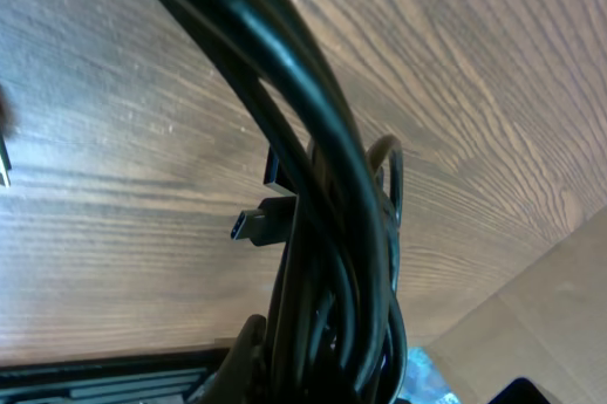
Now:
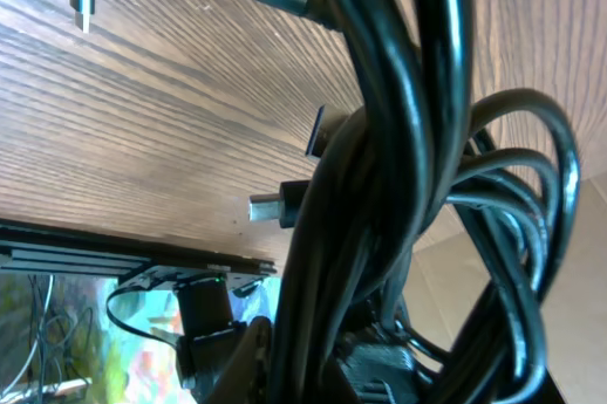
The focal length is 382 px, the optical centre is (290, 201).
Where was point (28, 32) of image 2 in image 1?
[30, 195]
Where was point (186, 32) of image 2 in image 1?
[161, 153]
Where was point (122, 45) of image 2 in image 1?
[109, 181]
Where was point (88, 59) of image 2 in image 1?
[85, 202]
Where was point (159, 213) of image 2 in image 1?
[201, 320]
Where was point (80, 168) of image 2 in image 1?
[111, 297]
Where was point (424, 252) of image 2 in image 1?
[506, 289]
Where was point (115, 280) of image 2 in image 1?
[180, 397]
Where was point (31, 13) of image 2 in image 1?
[27, 180]
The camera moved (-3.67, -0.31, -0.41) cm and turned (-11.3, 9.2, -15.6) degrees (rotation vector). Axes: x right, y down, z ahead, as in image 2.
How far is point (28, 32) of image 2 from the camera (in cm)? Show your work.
Same point in image 1: (30, 195)
Lens distortion: small
With the camera's turn undone = (30, 195) rotated by (11.3, -9.2, 15.6) degrees = (-61, 19)
Disparity in x = -61 − 28 = -89 px
Pixels from centre = -61 − 290 = -351 px
Depth = (focal length × move right − pixels from centre × move ahead) ÷ disparity = (382 × (-3.67) − (-351) × (-0.41)) ÷ (-89) = (-1401.94 − 143.91) ÷ (-89) = -1545.85 ÷ (-89) = 17.4 cm
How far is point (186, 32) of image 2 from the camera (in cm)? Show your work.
Same point in image 1: (161, 153)
Lens distortion: small
With the camera's turn undone = (161, 153) rotated by (11.3, -9.2, 15.6) degrees = (110, 21)
Disparity in x = 110 − 186 = -76 px
Pixels from centre = 110 − 290 = -180 px
Depth = (focal length × move right − pixels from centre × move ahead) ÷ disparity = (382 × (-3.67) − (-180) × (-0.41)) ÷ (-76) = (-1401.94 − 73.8) ÷ (-76) = -1475.74 ÷ (-76) = 19.4 cm
